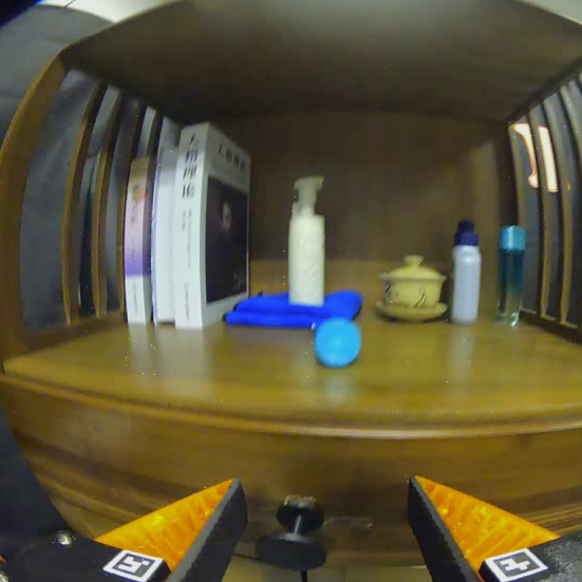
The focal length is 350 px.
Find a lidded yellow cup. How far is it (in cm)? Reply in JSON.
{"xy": [412, 288], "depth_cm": 37.7}
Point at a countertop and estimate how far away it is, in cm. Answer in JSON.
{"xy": [380, 373], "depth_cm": 22.6}
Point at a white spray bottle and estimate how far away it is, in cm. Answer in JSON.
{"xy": [306, 245], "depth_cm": 39.1}
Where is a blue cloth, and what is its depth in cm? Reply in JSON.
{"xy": [291, 308], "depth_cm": 36.9}
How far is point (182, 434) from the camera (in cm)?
16.7
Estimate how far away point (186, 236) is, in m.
0.334
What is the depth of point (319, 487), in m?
0.164
